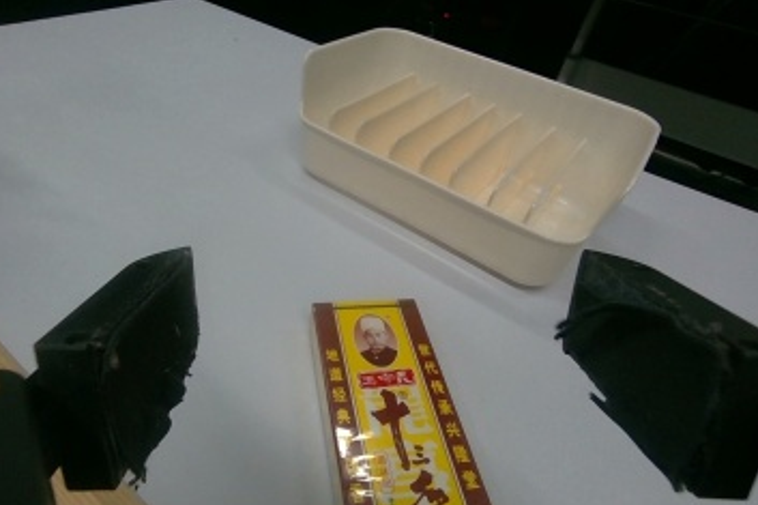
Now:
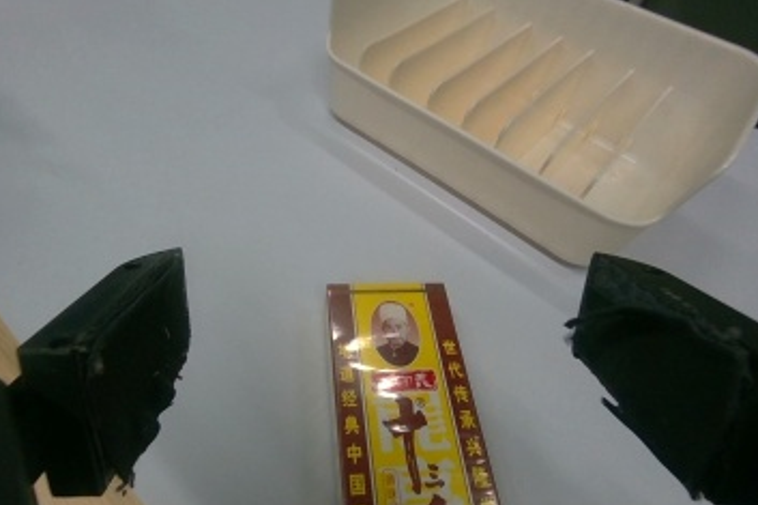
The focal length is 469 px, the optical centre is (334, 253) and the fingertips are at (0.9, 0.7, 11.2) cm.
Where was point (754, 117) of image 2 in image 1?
[646, 156]
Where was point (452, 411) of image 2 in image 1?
[430, 401]
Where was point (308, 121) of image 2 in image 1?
[284, 177]
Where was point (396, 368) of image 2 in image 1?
[378, 368]
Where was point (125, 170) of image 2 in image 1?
[121, 217]
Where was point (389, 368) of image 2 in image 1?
[373, 369]
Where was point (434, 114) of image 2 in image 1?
[395, 163]
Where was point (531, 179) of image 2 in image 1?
[480, 210]
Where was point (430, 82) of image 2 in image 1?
[390, 138]
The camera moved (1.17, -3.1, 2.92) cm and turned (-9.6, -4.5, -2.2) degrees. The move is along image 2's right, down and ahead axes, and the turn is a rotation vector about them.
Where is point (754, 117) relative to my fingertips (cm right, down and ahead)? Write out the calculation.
In image 1: (646, 156)
Lens distortion: small
Corrected for the turn = (646, 156) rotated by (9.6, 4.5, 2.2) degrees = (726, 76)
Shift in y = 76 − 117 = -41 px
Pixels from centre = 76 − 253 = -177 px
Depth = (focal length × move down − pixels from centre × move ahead) ÷ shift = (469 × (-3.1) − (-177) × 2.92) ÷ (-41) = (-1453.9 − (-516.84)) ÷ (-41) = -937.06 ÷ (-41) = 22.9 cm
Right of the camera ≈ 20.8 cm
Down from the camera ≈ -6.7 cm
From the fingertips = (right, down, depth) − fingertips = (20.8, -6.7, 22.9) − (0.9, 0.7, 11.2) = (19.9, -7.4, 11.7) cm
Would the fingertips close on that exact spot? no
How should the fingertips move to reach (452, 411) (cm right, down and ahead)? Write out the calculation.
In image 1: (430, 401)
Lens distortion: small
Corrected for the turn = (430, 401) rotated by (9.6, 4.5, 2.2) degrees = (460, 324)
Shift in y = 324 − 411 = -87 px
Pixels from centre = 324 − 253 = 71 px
Depth = (focal length × move down − pixels from centre × move ahead) ÷ shift = (469 × (-3.1) − 71 × 2.92) ÷ (-87) = (-1453.9 − 207.32) ÷ (-87) = -1661.22 ÷ (-87) = 19.1 cm
Right of the camera = (x − centre x) × depth ÷ focal length = (452 − 334) × 19.1 ÷ 469 = 4.8 cm
Down from the camera = (y − centre y) × depth ÷ focal length = (411 − 253) × 19.1 ÷ 469 = 6.4 cm
From the fingertips = (right, down, depth) − fingertips = (4.8, 6.4, 19.1) − (0.9, 0.7, 11.2) = (3.9, 5.7, 7.9) cm
Would the fingertips close on that exact spot? no
